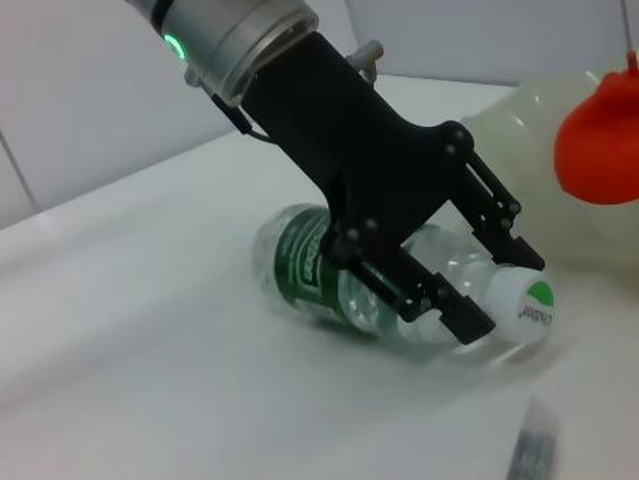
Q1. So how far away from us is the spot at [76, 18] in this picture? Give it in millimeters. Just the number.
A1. 832

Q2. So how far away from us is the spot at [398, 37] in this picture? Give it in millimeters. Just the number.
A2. 885

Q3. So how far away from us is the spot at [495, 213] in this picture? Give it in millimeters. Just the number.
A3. 357

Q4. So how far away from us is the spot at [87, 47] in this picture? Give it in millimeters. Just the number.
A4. 844

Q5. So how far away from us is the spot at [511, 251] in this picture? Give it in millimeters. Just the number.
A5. 363

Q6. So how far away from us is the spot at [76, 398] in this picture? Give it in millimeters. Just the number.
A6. 471

